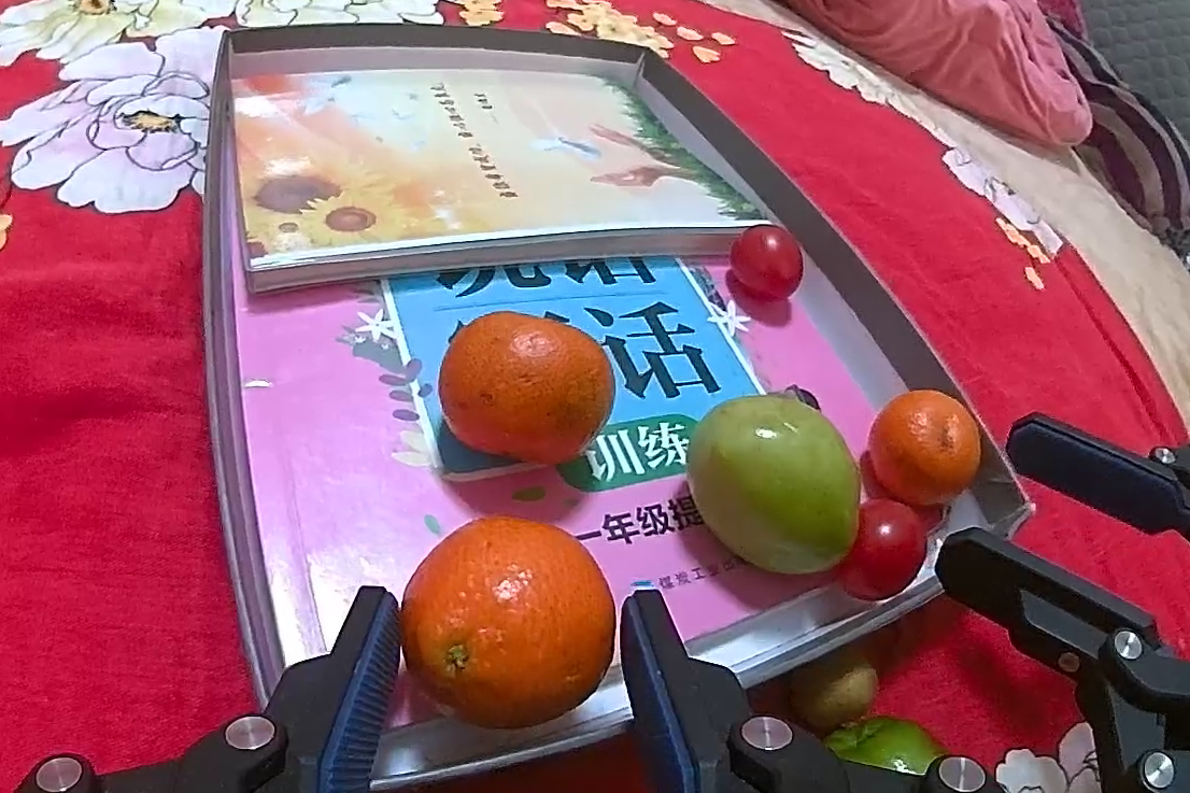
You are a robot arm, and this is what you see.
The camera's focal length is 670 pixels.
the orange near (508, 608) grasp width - 3.6cm.
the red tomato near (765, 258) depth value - 22.9cm.
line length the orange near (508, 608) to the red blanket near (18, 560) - 12.8cm.
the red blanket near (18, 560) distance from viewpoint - 13.1cm.
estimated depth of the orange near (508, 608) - 9.8cm.
